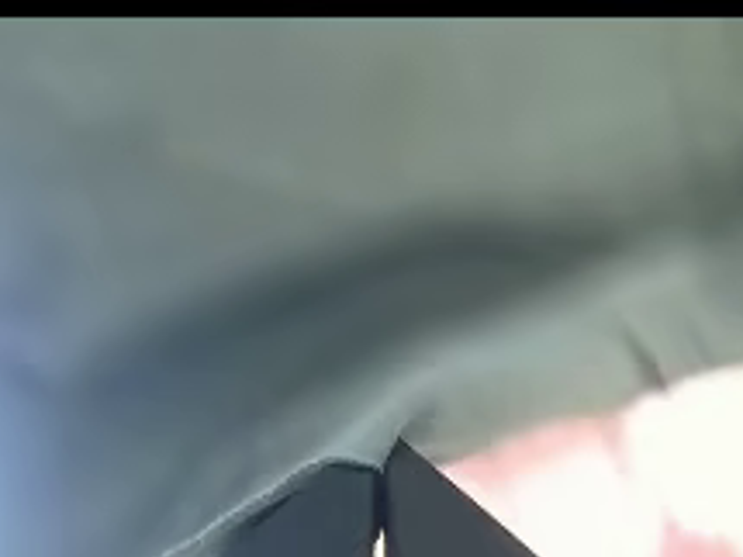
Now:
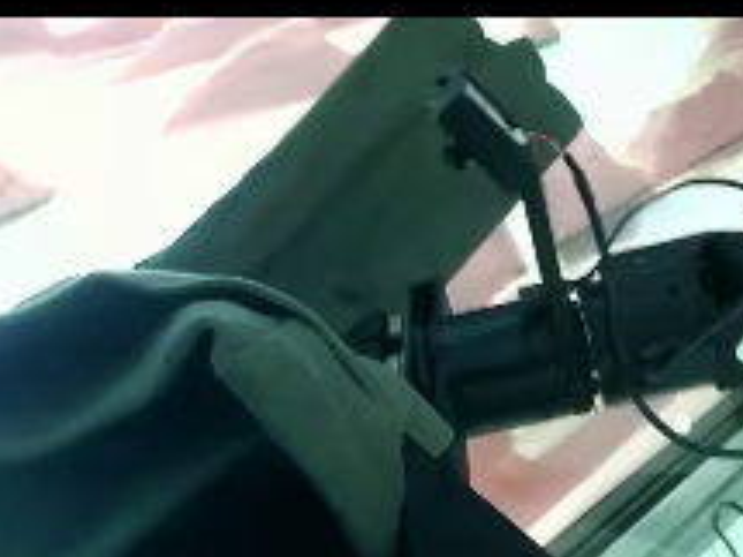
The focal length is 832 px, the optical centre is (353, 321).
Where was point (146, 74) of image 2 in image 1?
out of view
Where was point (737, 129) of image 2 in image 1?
out of view
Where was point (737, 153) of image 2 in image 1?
out of view
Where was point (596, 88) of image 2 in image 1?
out of view
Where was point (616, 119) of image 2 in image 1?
out of view
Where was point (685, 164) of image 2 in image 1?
out of view
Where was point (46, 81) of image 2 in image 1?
out of view
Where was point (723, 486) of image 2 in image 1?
out of view
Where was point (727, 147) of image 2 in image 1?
out of view
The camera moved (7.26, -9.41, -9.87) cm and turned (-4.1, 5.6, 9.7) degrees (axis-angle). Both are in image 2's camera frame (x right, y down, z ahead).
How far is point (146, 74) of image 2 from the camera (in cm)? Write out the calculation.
Match in image 1: out of view, so can't triangulate
Estimated depth ≈ 44.7 cm
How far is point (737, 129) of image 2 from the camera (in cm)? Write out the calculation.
Match in image 1: out of view, so can't triangulate
Estimated depth ≈ 68.7 cm
